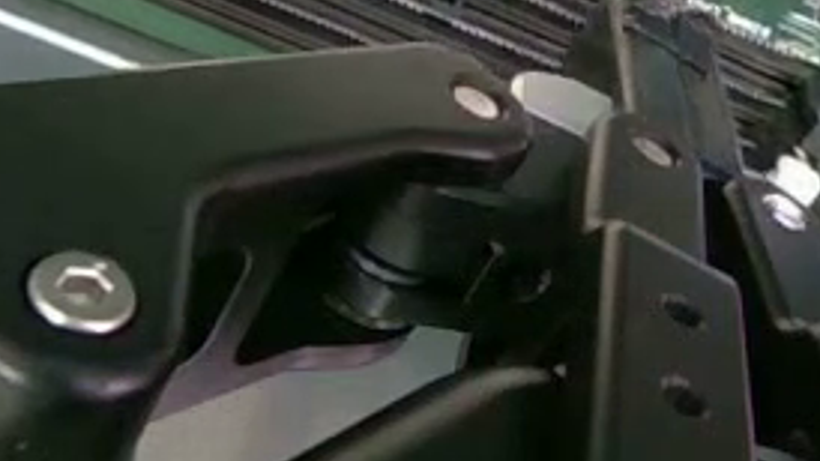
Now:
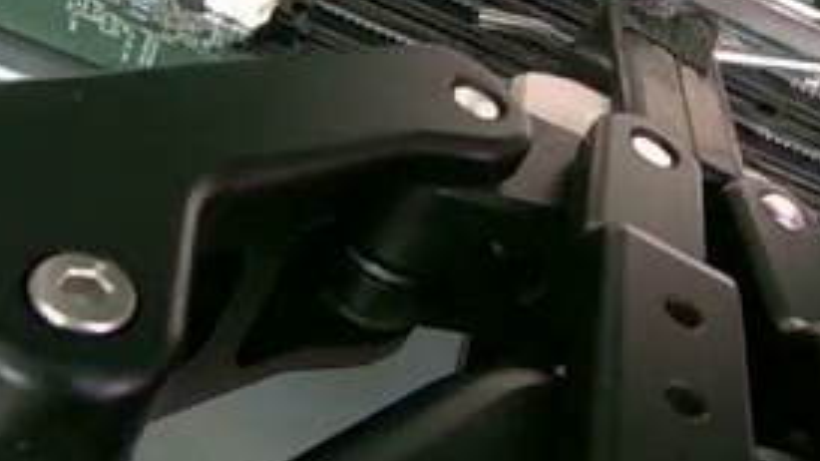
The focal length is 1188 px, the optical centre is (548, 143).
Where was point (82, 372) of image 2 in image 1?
on the gripper
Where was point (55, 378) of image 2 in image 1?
on the gripper
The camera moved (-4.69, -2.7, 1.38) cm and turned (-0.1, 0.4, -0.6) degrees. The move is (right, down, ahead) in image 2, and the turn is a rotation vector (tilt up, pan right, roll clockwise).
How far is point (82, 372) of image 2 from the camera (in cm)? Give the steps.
Match in image 1: it moves with the camera, so can't triangulate
Estimated depth ≈ 6.7 cm
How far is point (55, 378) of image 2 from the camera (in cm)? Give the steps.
Match in image 1: it moves with the camera, so can't triangulate
Estimated depth ≈ 6.6 cm
